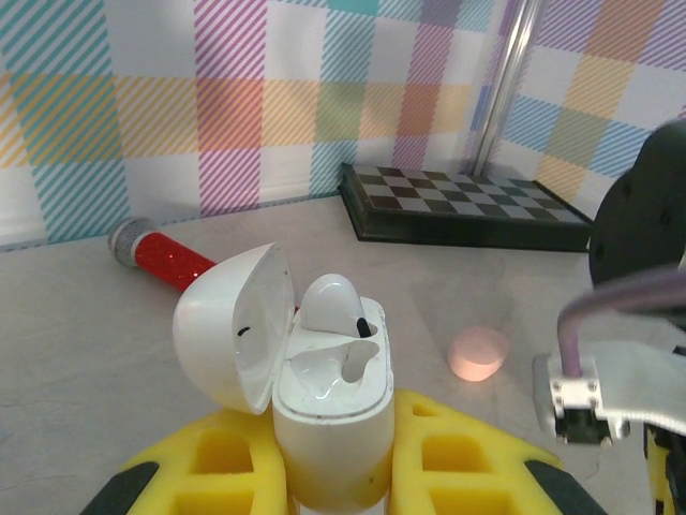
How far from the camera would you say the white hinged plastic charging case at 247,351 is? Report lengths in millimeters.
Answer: 67 millimeters.
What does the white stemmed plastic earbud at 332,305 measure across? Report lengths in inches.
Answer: 0.5 inches.
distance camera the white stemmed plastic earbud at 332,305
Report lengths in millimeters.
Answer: 85 millimeters.
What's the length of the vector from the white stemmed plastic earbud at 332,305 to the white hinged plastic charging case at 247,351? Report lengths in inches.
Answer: 0.9 inches.
